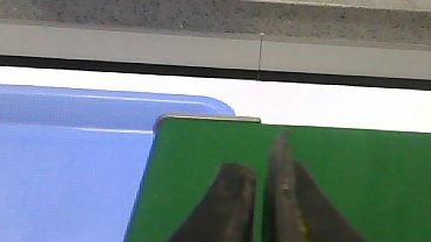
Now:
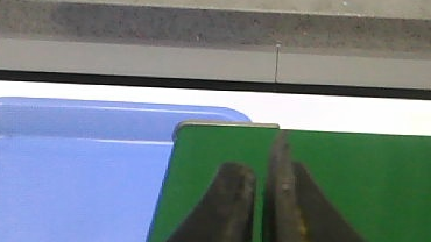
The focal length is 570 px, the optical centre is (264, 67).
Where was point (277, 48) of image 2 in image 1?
[261, 36]
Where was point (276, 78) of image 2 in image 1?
[259, 66]
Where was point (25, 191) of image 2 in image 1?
[4, 180]
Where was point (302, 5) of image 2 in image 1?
out of view
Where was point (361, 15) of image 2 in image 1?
[346, 5]
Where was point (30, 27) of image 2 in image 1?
[10, 12]
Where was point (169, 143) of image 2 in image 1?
[149, 133]
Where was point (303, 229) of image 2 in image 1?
on the gripper
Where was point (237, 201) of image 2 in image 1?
on the gripper
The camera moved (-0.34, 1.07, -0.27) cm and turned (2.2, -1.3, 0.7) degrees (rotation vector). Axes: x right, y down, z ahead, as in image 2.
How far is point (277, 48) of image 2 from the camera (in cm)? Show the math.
In image 1: (261, 36)
Lens distortion: small
Corrected for the turn = (261, 36) rotated by (-2.2, 1.3, -0.7) degrees = (274, 58)
Disparity in y = 58 − 48 = 10 px
Pixels from centre = 58 − 67 = -9 px
Depth = (focal length × move down − pixels from centre × move ahead) ÷ disparity = (570 × 1.07 − (-9) × (-0.27)) ÷ 10 = (609.9 − 2.43) ÷ 10 = 607.47 ÷ 10 = 60.7 cm
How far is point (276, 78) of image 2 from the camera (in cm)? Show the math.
In image 1: (259, 66)
Lens distortion: small
Corrected for the turn = (259, 66) rotated by (-2.2, 1.3, -0.7) degrees = (272, 88)
Disparity in y = 88 − 78 = 10 px
Pixels from centre = 88 − 67 = 21 px
Depth = (focal length × move down − pixels from centre × move ahead) ÷ disparity = (570 × 1.07 − 21 × (-0.27)) ÷ 10 = (609.9 − (-5.67)) ÷ 10 = 615.57 ÷ 10 = 61.6 cm
